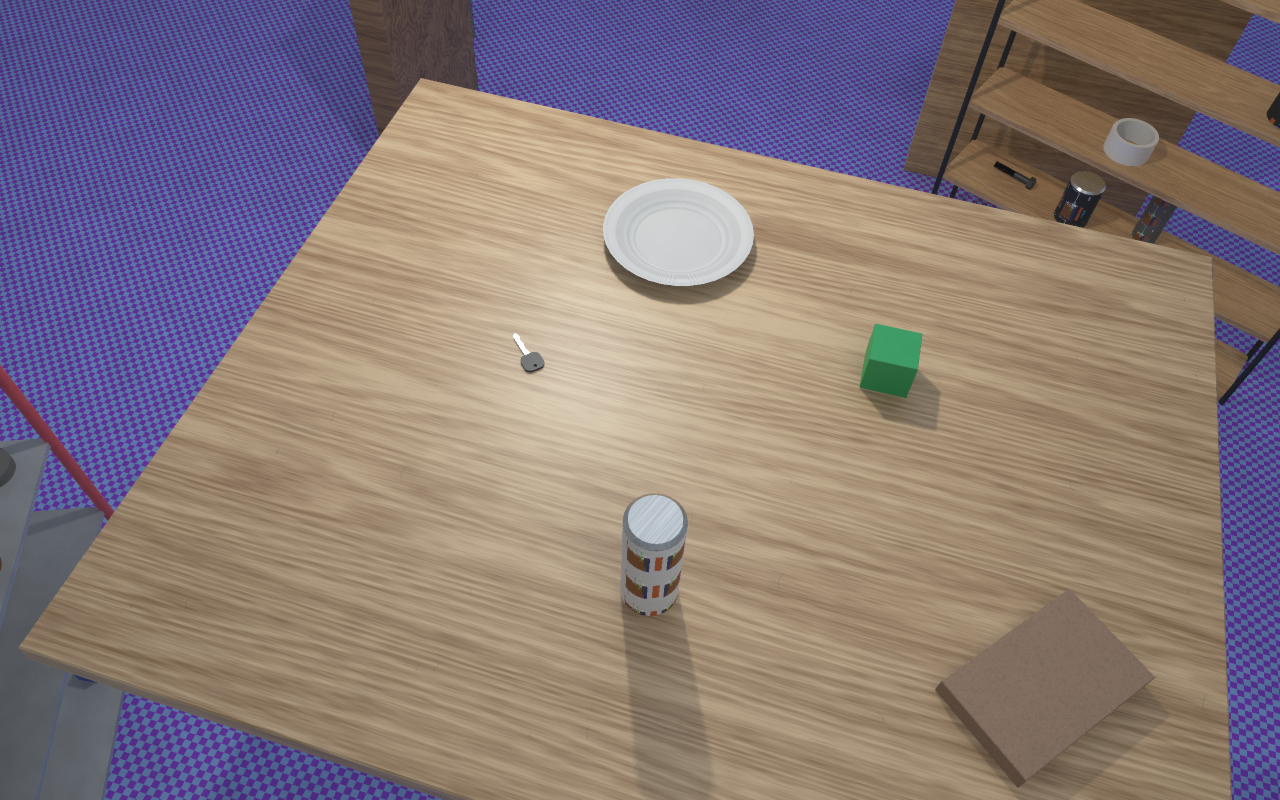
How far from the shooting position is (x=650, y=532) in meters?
0.82

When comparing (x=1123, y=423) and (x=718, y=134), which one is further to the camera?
(x=718, y=134)

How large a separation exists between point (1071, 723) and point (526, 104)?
0.96 metres

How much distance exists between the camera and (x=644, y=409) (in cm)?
105.1

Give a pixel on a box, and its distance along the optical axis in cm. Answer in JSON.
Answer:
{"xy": [1043, 686], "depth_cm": 86.8}

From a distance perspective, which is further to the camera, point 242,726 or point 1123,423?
point 1123,423

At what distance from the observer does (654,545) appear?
0.81 m

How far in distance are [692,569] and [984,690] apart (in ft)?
0.89

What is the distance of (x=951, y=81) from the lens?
2.43 m

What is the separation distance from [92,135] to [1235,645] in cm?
289.4

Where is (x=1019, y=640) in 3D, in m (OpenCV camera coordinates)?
(0.332, 0.211, 0.891)

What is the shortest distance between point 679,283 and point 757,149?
1.68 metres

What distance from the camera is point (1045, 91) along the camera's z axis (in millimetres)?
2213

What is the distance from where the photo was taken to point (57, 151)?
261.6 cm

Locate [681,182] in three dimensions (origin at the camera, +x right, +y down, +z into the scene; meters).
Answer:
(0.050, -0.262, 1.229)

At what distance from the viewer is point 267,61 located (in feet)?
9.38

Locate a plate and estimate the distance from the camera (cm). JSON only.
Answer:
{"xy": [678, 232], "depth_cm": 119.8}

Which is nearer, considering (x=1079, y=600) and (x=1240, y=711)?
(x=1079, y=600)

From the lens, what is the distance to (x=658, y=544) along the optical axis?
81.1cm
